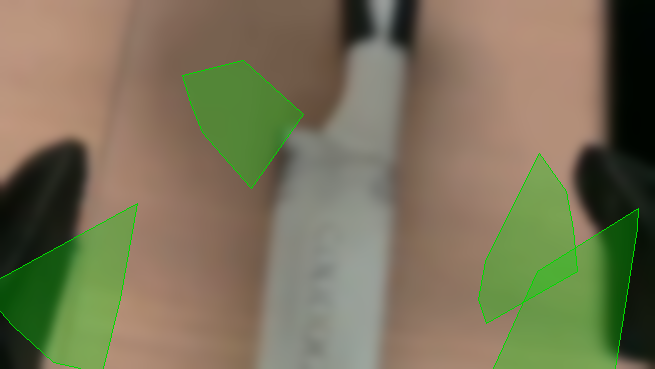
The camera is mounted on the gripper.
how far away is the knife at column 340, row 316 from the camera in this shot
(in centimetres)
23.6 cm.
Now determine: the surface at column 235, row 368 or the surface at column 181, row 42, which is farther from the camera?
The surface at column 181, row 42.
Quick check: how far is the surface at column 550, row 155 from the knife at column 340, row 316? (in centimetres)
My estimate is 11.2 cm.
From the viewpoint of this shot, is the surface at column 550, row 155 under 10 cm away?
No
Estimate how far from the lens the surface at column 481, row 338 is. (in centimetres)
25.0 cm.
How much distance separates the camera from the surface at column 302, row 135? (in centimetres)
Roughly 26.5 cm.
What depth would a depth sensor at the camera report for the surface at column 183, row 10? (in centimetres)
Roughly 28.6 cm.
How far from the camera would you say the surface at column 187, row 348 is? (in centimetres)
Roughly 24.4 cm from the viewpoint.
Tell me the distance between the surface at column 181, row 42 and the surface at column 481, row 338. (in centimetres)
It's about 17.4 cm.
